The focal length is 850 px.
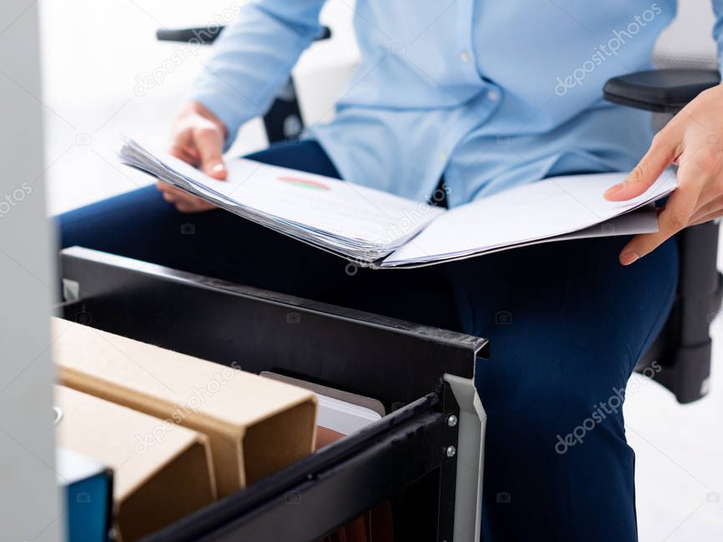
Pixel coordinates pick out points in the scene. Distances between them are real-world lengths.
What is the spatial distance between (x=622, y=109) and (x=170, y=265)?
1.80 ft

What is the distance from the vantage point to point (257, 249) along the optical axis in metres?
0.94

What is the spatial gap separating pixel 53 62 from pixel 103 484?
305cm

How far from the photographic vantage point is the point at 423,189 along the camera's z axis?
3.32 feet

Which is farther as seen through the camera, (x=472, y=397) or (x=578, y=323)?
(x=578, y=323)

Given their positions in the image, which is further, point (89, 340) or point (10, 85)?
point (89, 340)

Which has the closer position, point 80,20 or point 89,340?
point 89,340

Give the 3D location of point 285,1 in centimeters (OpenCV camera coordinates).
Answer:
(-10, -35, 111)

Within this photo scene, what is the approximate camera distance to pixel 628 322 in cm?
76

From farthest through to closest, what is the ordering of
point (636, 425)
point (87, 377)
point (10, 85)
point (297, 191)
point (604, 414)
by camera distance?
point (636, 425)
point (297, 191)
point (604, 414)
point (87, 377)
point (10, 85)

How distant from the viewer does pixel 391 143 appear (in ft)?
3.47

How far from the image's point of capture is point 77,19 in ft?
10.4

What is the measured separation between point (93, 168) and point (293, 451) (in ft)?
9.32

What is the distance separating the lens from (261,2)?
111 cm

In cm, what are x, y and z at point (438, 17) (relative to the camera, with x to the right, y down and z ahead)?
(9, -29, 97)

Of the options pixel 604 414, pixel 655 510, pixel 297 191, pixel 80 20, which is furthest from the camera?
pixel 80 20

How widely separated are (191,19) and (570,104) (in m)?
2.70

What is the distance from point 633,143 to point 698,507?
0.61 meters

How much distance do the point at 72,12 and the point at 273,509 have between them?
306 centimetres

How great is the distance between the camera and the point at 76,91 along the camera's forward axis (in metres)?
3.40

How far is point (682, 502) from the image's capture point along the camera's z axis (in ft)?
4.21

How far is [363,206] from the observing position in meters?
0.83

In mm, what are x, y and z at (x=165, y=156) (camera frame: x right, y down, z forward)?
(-182, -106, 787)
